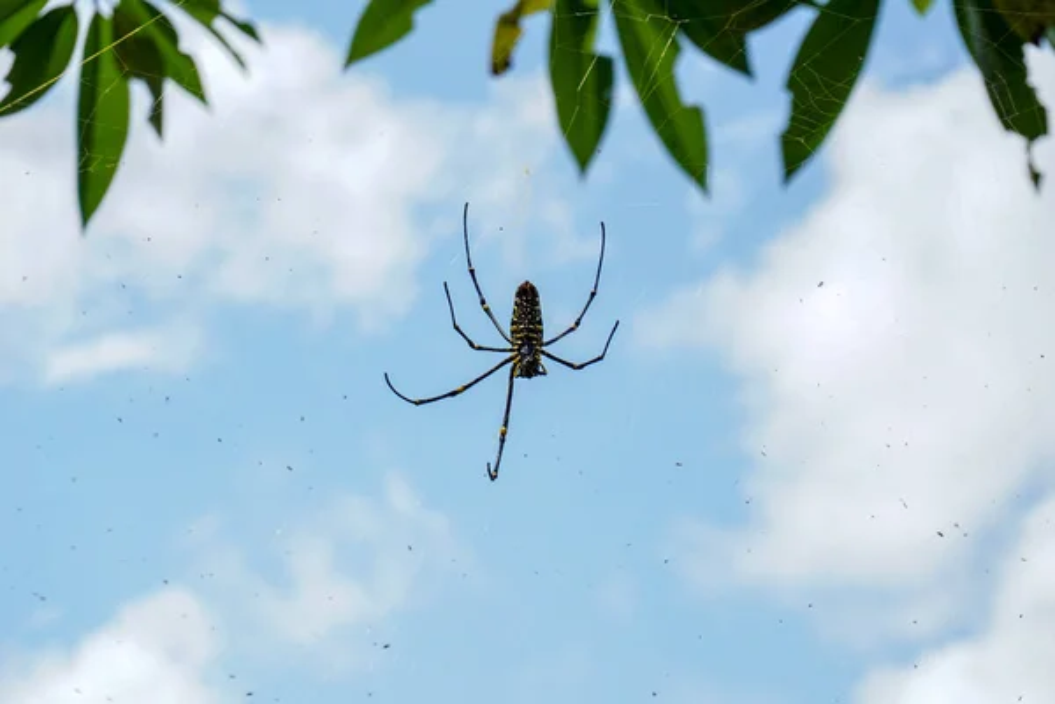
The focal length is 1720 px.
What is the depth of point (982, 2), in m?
0.848
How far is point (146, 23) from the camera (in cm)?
90.6
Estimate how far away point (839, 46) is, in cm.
85.6
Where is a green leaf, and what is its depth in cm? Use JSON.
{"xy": [101, 117], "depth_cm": 91.6}
